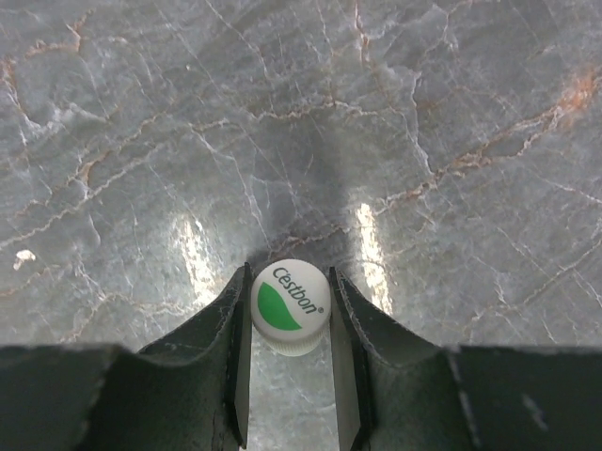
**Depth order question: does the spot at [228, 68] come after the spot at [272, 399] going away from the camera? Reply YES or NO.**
NO.

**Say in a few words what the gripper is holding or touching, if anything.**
A bottle with a white cap

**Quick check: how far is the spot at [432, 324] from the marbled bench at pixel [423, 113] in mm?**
Roughly 86 millimeters.

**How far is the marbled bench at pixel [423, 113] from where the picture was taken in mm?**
Roughly 142 millimeters.

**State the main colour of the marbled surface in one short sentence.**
The marbled surface is mainly grey.

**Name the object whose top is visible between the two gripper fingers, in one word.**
Bottle

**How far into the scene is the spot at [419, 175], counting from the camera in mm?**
Roughly 145 millimeters.

